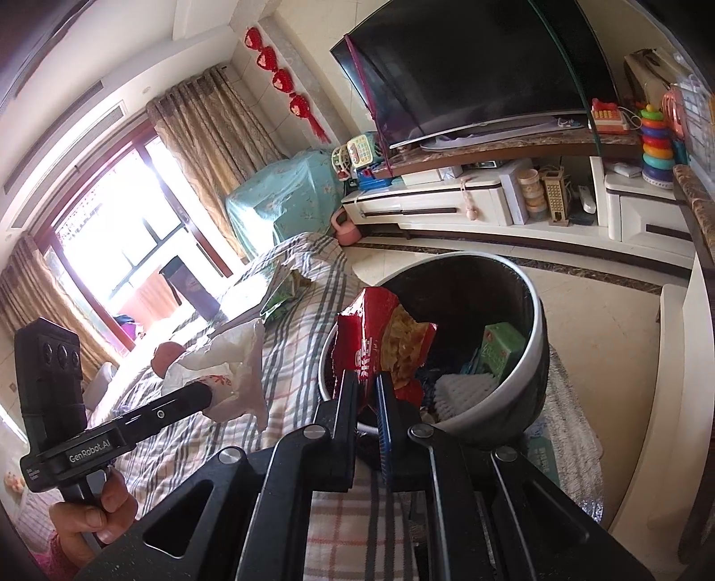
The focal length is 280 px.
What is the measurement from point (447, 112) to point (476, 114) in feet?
0.499

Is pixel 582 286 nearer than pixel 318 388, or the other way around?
pixel 318 388

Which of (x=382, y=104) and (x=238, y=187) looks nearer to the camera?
(x=382, y=104)

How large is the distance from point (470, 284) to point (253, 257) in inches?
92.10

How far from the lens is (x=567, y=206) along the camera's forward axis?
2.529 feet

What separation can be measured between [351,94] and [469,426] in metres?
1.953

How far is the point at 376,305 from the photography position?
147 millimetres

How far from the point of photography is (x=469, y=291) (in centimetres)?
28.3

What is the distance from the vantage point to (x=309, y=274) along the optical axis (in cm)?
50.8

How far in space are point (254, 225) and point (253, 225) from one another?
0.013m

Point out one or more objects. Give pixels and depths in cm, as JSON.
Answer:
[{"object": "green carton", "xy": [503, 347], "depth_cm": 22.6}, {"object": "red snack bag", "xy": [384, 340], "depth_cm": 14.0}, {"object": "white wrapper", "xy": [228, 371], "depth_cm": 16.3}]

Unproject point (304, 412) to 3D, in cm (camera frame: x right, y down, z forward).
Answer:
(-5.4, 9.8, 23.9)

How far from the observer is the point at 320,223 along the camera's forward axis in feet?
5.871

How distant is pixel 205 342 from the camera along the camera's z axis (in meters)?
0.526

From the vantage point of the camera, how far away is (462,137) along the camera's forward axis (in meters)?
0.981

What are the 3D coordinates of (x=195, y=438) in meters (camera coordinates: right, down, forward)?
(-0.229, 0.179, 0.294)

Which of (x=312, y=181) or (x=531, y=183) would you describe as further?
(x=312, y=181)

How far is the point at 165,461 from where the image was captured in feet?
0.928
